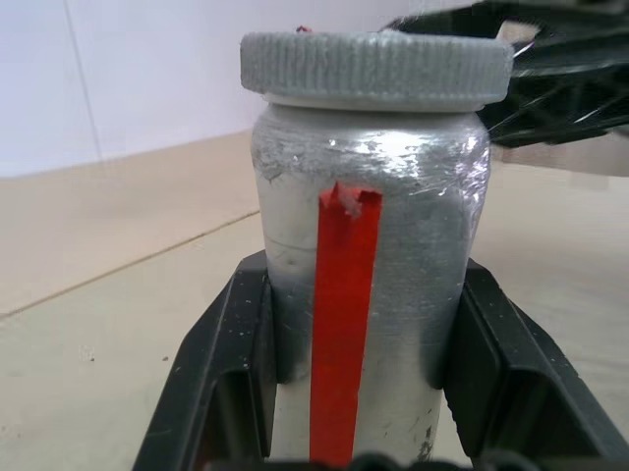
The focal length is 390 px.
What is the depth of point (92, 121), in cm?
66.6
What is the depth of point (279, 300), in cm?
7.2
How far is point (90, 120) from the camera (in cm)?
66.3
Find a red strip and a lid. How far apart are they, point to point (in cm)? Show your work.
Red strip: pixel (342, 324), depth ≈ 6.2 cm
Lid: pixel (376, 70), depth ≈ 5.5 cm
Offset across the image ≈ 3.8 cm
Depth offset = 6.2 − 5.5 = 0.7 cm
Distance = √(offset across the image² + depth offset²) = √(3.8² + 0.7²) = 3.9 cm
